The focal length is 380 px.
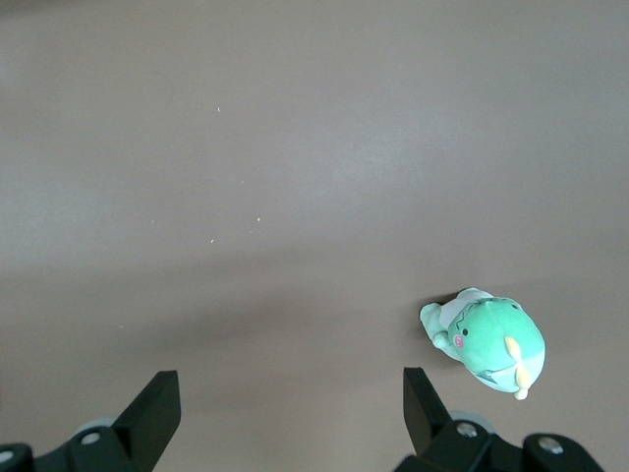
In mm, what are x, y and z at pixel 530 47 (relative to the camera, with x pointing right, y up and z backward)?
(320, 285, -565)

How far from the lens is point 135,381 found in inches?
24.43

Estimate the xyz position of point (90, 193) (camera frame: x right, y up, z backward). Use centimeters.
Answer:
(-35.2, 6.9, -58.9)

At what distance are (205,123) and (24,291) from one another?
0.399 m

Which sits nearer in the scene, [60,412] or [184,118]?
[184,118]

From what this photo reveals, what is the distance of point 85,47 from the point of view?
1.853 ft

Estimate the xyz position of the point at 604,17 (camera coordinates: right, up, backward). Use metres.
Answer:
(0.427, 0.326, -0.560)

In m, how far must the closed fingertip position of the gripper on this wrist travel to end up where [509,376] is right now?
0.366

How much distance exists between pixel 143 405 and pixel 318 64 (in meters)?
0.545

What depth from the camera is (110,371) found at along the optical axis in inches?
24.37

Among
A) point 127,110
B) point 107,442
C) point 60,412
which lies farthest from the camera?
point 60,412

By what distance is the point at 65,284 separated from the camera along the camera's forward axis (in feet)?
1.981

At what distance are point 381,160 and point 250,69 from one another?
9.50 inches

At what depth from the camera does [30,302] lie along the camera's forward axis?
60.7 centimetres

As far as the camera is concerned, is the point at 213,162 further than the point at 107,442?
Yes

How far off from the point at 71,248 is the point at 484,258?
0.654 meters

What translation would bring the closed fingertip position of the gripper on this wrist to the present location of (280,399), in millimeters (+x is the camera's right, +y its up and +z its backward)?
(-49, -207, -461)

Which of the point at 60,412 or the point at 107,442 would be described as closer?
the point at 107,442

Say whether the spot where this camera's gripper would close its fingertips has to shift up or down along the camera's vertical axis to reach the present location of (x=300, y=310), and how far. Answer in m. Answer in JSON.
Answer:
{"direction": "down", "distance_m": 0.056}

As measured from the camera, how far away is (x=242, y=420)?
24.73 inches

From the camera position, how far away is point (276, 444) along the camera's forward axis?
63.3 cm

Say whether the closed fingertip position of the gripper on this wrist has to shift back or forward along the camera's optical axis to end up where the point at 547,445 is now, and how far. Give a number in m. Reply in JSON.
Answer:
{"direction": "back", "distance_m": 0.069}

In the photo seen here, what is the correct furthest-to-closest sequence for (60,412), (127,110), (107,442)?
(60,412) → (127,110) → (107,442)

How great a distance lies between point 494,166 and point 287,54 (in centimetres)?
35.9

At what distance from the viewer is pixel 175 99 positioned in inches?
22.57

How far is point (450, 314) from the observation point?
1.717 ft

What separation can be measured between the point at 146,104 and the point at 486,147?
1.717 ft
